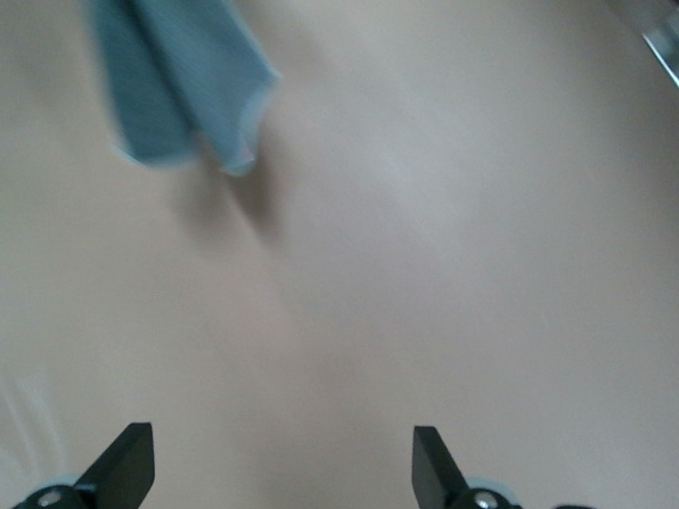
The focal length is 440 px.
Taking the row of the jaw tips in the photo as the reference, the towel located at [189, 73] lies above it.
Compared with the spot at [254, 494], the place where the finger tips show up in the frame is higher.
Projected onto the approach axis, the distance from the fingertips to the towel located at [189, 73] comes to 27.2 cm.
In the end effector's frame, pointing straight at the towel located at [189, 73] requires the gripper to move up.
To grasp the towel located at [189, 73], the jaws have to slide left.
